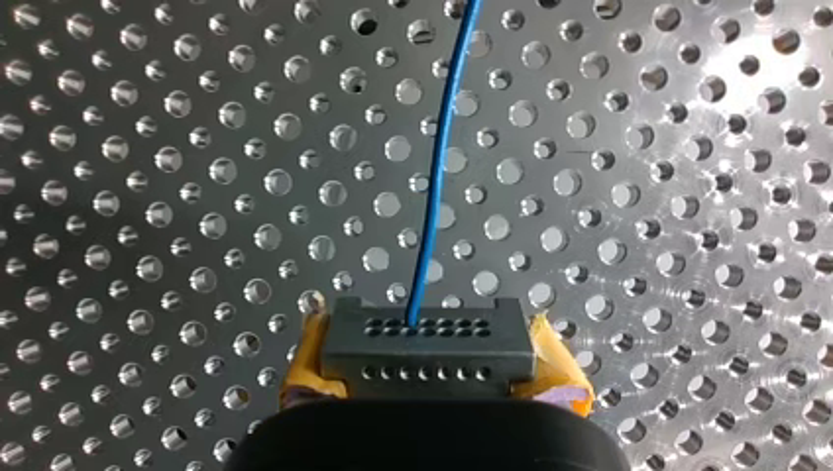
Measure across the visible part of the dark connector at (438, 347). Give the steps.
Physical size ≈ 4.1 cm
Opposite edges: (323, 346), (533, 349)
Size in pixels = √((533 - 323)² + (349 - 346)²) = 210 px
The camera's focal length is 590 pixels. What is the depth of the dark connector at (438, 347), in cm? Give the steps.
Distance = focal length · physical size / size in pixels = 590 · 4.1 / 210 = 11.5 cm
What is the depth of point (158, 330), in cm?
21.7
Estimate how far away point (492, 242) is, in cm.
20.8
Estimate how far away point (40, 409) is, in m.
0.222
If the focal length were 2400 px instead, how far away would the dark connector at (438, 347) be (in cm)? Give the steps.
Distance = focal length · physical size / size in pixels = 2400 · 4.1 / 210 = 46.9 cm
